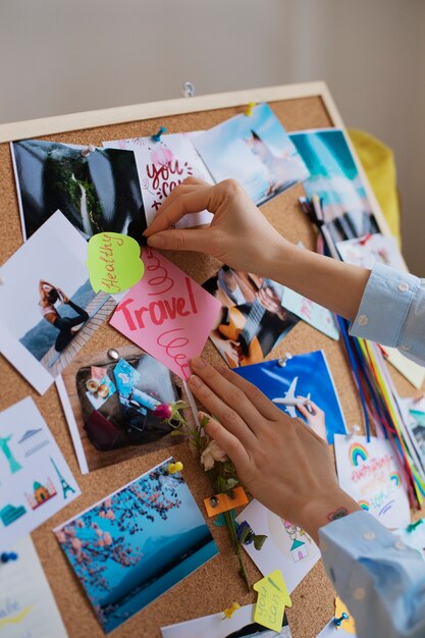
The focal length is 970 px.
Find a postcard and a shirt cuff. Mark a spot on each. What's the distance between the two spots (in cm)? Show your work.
Postcard: pixel (136, 543), depth ≈ 73.2 cm
Shirt cuff: pixel (384, 305), depth ≈ 79.7 cm
Difference in the image plane ≈ 26.9 cm
Depth difference = 79.7 − 73.2 = 6.5 cm
Total distance = √(difference in the image plane² + depth difference²) = √(26.9² + 6.5²) = 27.7 cm
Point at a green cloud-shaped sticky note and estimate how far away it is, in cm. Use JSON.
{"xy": [113, 262], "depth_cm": 77.9}
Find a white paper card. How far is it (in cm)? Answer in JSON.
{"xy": [165, 170], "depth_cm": 82.9}
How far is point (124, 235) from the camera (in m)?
0.791
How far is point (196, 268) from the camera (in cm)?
82.9
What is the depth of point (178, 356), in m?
0.796
